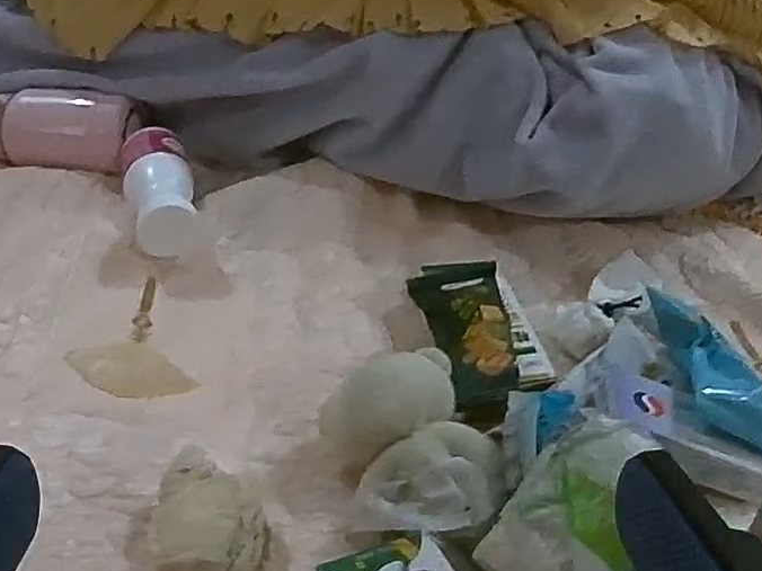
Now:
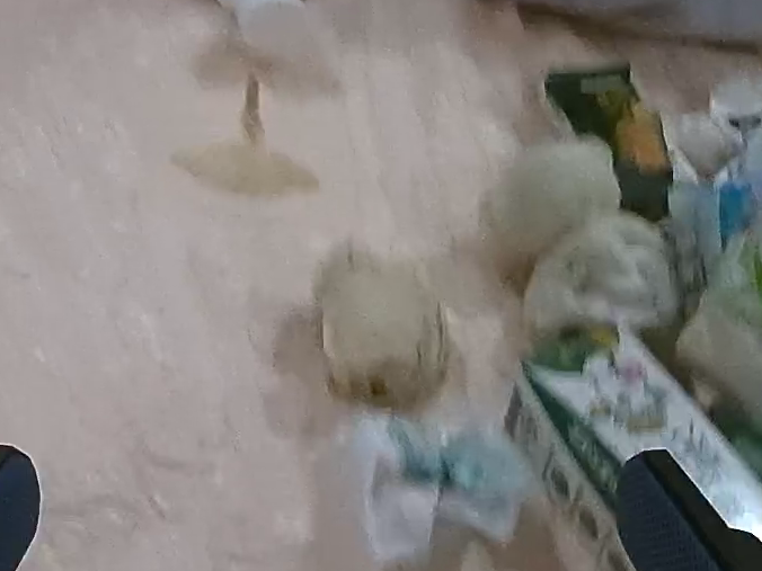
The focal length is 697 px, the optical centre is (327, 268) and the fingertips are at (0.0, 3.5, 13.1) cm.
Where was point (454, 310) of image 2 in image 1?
[289, 510]
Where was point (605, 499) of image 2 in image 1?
out of view
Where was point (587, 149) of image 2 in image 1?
[424, 358]
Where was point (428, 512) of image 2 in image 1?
out of view
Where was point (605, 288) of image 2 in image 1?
[421, 497]
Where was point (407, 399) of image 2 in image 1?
out of view
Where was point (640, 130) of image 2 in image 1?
[484, 335]
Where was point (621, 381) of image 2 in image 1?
out of view
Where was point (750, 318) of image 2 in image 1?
[547, 529]
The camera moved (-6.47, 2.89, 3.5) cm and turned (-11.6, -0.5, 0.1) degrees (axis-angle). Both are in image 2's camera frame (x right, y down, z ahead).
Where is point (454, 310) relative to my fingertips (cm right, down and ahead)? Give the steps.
Same point in image 1: (289, 510)
Lens distortion: small
Corrected for the turn = (289, 510) rotated by (11.6, 0.5, -0.1) degrees = (297, 360)
Shift in x = 297 - 454 = -157 px
Pixels from centre = 297 - 327 = -30 px
Depth = (focal length * move right - pixels from centre * move ahead) / shift = (697 * (-6.47) - (-30) * 3.5) / (-157) = (-4509.59 - (-105)) / (-157) = -4404.59 / (-157) = 28.1 cm
Right of the camera = (x - centre x) * depth / focal length = (454 - 327) * 28.1 / 697 = 5.1 cm
Down from the camera = (y - centre y) * depth / focal length = (310 - 268) * 28.1 / 697 = 1.7 cm
Offset = (right, down, depth) - fingertips = (5.1, 1.7, 28.1) - (0.0, 3.5, 13.1) = (5.1, -1.8, 15.0) cm
Between the fingers? no
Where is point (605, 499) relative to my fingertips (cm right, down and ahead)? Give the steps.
Same point in image 1: out of view, so can't triangulate
Depth by eye ≈ 18.7 cm
Right of the camera ≈ 8.3 cm
Down from the camera ≈ 6.9 cm
Offset = (right, down, depth) - fingertips = (8.3, 6.9, 18.7) - (0.0, 3.5, 13.1) = (8.3, 3.4, 5.6) cm
Between the fingers? no
